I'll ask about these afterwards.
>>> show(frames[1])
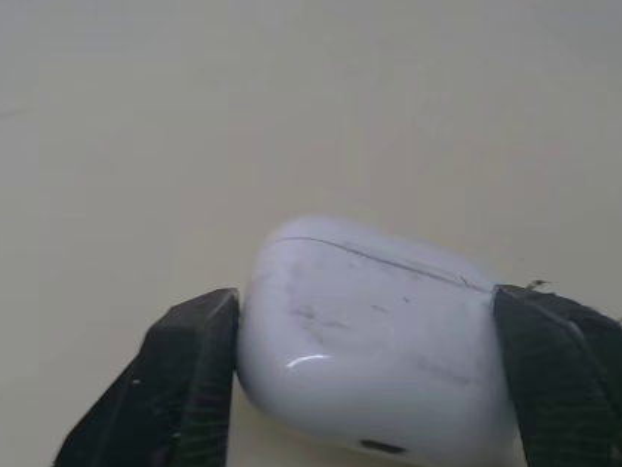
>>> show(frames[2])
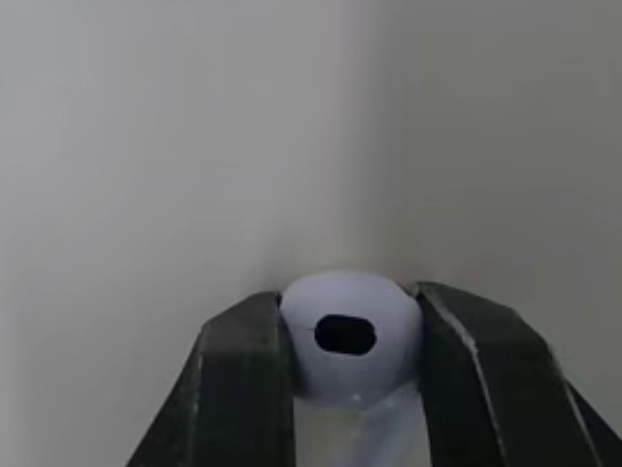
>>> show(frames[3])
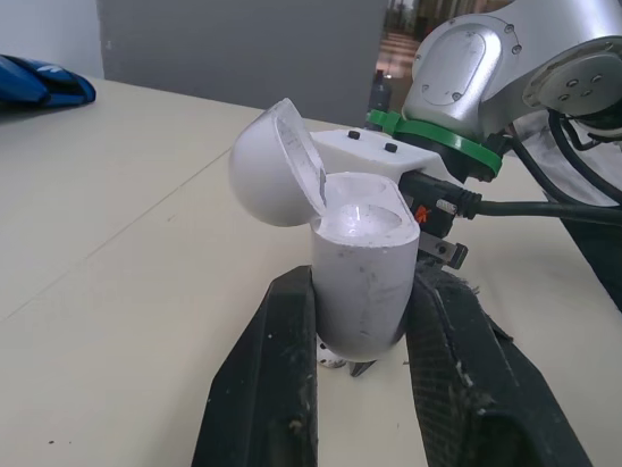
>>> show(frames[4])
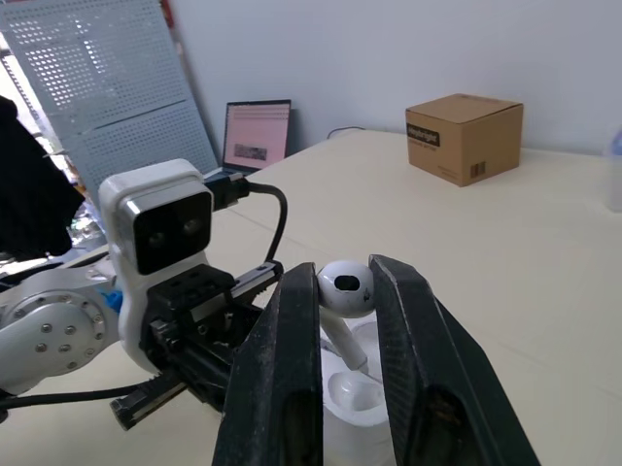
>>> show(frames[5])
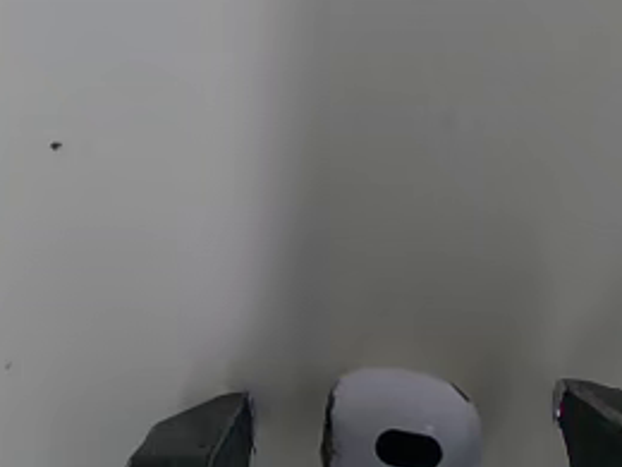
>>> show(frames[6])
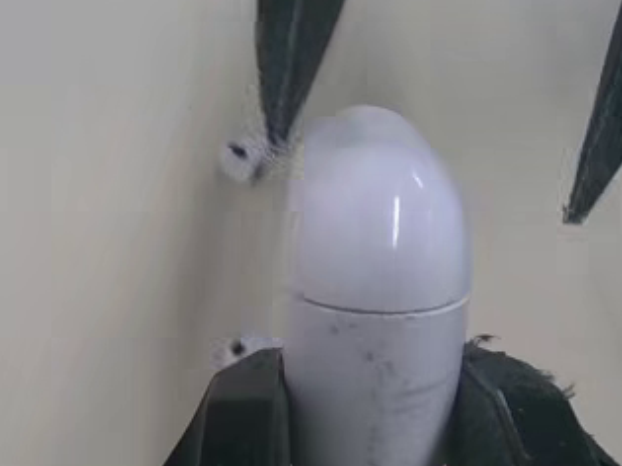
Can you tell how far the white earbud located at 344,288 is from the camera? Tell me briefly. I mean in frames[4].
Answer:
The white earbud located at 344,288 sits about 0.095 m away.
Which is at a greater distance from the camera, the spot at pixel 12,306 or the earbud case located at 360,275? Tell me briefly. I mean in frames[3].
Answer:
The spot at pixel 12,306, it's more distant.
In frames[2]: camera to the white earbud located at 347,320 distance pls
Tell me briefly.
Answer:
Depth: 0.091 m.
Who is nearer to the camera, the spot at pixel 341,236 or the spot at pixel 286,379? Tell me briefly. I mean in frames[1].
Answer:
The spot at pixel 286,379 is nearer.
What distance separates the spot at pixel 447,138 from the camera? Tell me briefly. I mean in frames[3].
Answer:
Roughly 0.223 m from the viewpoint.
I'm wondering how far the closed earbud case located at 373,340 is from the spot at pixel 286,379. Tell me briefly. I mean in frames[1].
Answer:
~0.015 m
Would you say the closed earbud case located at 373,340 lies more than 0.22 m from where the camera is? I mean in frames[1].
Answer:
no
